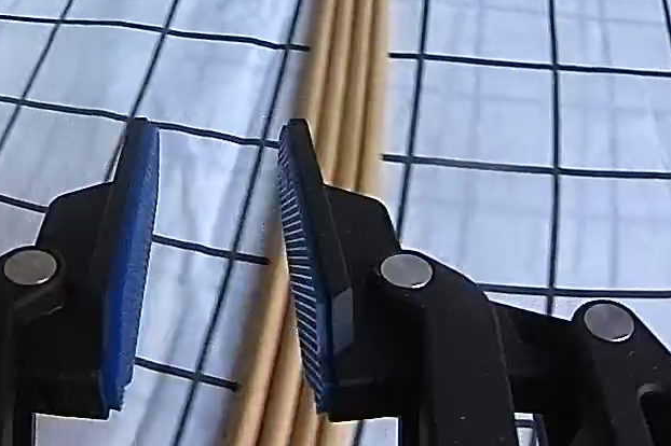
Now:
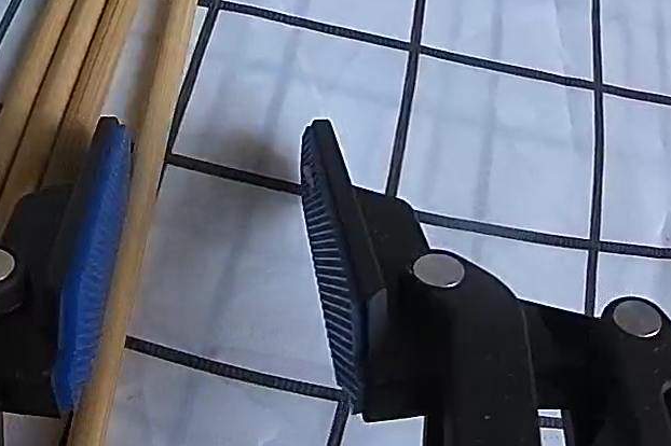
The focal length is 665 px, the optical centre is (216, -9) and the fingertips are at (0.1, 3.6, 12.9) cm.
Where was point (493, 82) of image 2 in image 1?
[614, 186]
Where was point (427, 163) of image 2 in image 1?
[573, 253]
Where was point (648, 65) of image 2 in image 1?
out of view
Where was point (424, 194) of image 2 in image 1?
[572, 276]
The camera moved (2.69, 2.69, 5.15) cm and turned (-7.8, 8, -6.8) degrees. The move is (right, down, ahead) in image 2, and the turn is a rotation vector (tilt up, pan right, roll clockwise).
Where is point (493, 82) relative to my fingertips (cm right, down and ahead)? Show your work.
In image 1: (614, 186)
Lens distortion: too large to triangulate
Depth by eye ≈ 14.1 cm
Right of the camera ≈ 6.3 cm
Down from the camera ≈ 2.1 cm
Offset = (right, down, depth) − fingertips = (6.3, 2.1, 14.1) − (0.1, 3.6, 12.9) = (6.2, -1.5, 1.2) cm
If I closed now, would that point be between the fingertips? no
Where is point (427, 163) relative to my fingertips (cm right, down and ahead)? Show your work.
In image 1: (573, 253)
Lens distortion: too large to triangulate
Depth by eye ≈ 13.1 cm
Right of the camera ≈ 4.4 cm
Down from the camera ≈ 3.6 cm
Offset = (right, down, depth) − fingertips = (4.4, 3.6, 13.1) − (0.1, 3.6, 12.9) = (4.3, 0.0, 0.2) cm
If I closed now, would that point be between the fingertips? maybe
